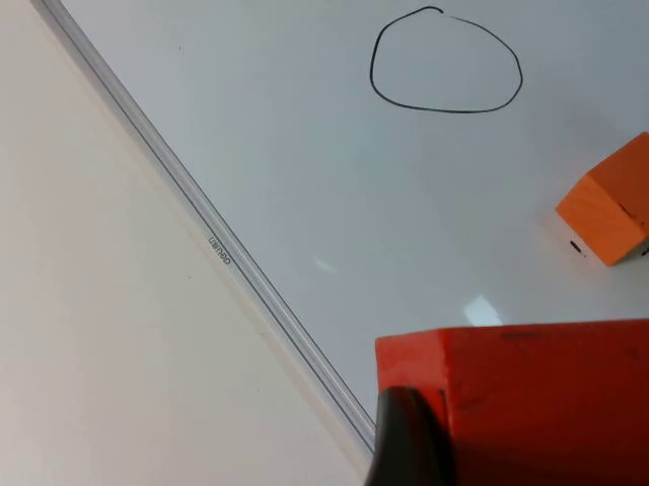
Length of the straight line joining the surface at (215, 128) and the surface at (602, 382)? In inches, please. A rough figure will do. approx 14 in
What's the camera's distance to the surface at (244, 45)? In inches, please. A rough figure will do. It's 18 in away.
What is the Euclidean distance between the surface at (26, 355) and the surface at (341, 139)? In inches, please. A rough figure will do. Looks like 9 in.
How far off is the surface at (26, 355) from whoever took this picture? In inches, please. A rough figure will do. Close to 15 in.
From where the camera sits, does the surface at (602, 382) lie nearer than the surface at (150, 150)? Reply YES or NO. YES
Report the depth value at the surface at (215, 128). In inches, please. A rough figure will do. I'd estimate 17 in.
